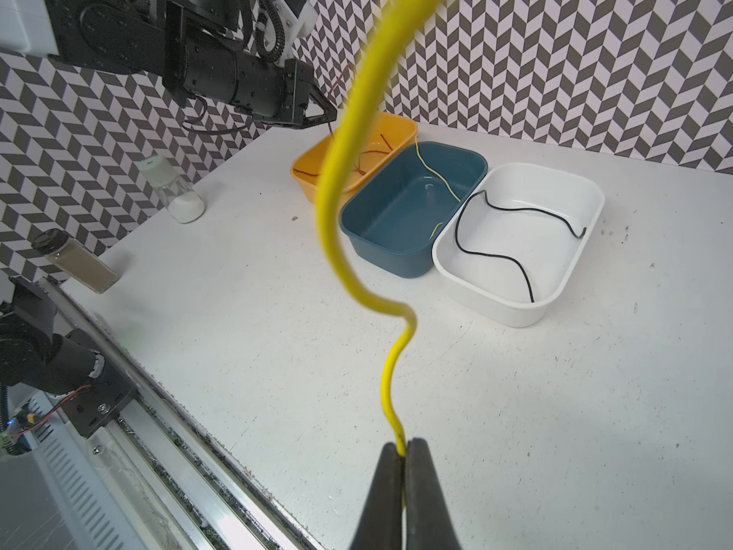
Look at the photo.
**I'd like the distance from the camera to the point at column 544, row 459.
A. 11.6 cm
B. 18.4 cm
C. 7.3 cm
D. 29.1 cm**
D.

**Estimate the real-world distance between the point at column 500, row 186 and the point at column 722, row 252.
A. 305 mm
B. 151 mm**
A.

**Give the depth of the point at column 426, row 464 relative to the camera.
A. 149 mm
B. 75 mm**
B.

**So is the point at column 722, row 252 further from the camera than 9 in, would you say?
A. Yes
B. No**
A.

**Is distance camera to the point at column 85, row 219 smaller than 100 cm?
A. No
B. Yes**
B.

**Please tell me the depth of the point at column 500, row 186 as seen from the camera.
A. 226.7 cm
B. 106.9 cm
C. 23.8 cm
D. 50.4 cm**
D.

